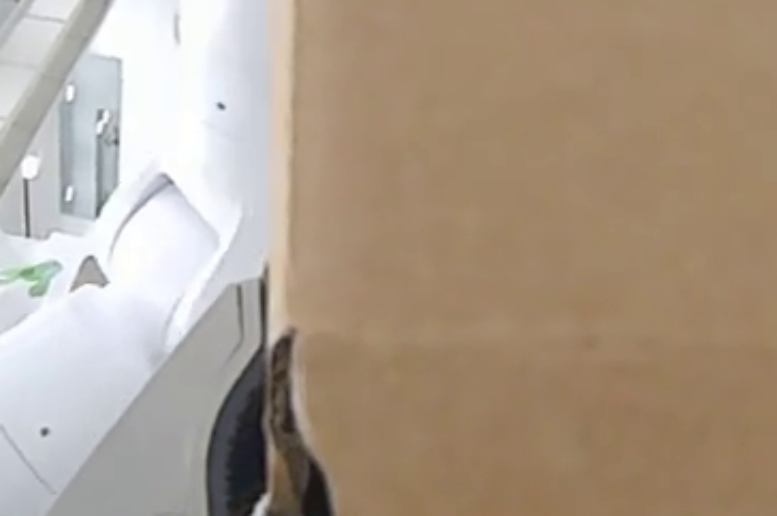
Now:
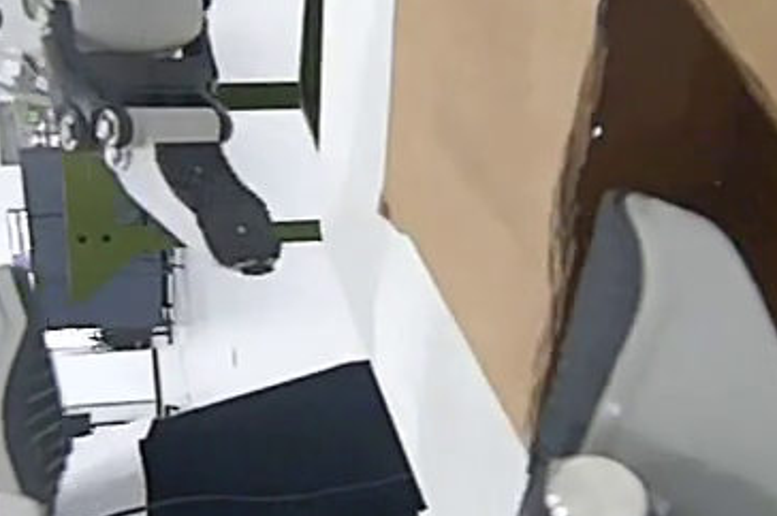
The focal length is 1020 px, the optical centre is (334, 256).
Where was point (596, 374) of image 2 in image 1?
moved
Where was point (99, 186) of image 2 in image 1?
hidden
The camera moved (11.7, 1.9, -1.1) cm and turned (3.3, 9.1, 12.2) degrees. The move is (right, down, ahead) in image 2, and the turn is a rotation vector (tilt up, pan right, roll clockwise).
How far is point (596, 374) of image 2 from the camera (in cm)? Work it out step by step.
In image 1: it moved, so can't triangulate
Estimated depth: about 9.3 cm
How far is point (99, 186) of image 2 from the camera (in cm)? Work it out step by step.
In image 1: hidden, so can't triangulate
Estimated depth: about 102.0 cm
